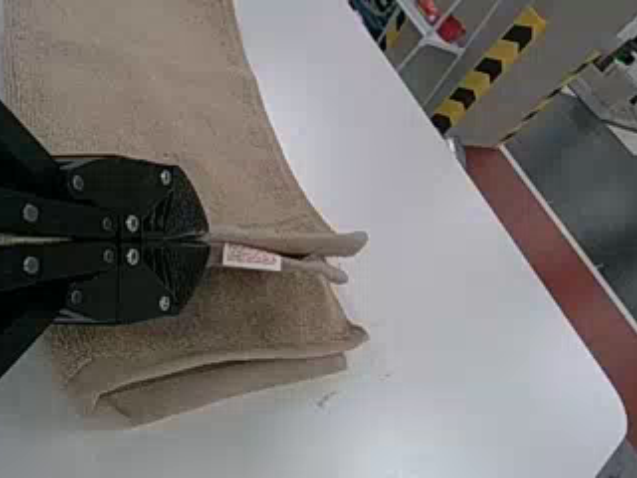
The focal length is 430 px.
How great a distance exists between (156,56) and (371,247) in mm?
226

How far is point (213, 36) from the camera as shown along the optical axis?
40.4cm

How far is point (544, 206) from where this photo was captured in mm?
2771

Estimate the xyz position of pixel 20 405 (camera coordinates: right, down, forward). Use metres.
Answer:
(-0.123, 0.069, 0.190)

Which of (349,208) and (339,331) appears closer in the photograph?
(339,331)

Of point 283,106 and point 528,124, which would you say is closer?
point 283,106

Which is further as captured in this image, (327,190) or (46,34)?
(327,190)

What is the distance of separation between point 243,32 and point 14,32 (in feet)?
0.708

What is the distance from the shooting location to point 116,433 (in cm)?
19.9

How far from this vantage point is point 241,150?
1.091 feet

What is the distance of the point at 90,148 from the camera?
10.45 inches

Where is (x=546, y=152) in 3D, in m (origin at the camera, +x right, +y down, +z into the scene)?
(1.934, -0.736, 3.506)

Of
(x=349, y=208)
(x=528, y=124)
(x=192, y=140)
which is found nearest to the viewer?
(x=192, y=140)

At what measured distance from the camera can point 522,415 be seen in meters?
0.327

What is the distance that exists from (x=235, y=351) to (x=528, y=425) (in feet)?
0.790

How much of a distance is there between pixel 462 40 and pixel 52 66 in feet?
7.366

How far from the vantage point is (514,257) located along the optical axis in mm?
458

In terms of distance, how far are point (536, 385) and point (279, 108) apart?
33.5 centimetres

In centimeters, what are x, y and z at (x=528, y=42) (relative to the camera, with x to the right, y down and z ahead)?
(98.7, -92.3, 194.2)

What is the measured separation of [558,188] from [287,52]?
322.6 cm

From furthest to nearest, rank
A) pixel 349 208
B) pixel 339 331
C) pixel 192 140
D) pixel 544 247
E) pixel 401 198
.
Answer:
pixel 544 247
pixel 401 198
pixel 349 208
pixel 192 140
pixel 339 331

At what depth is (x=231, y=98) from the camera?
0.365 metres

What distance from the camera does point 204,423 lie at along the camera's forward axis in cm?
21.8
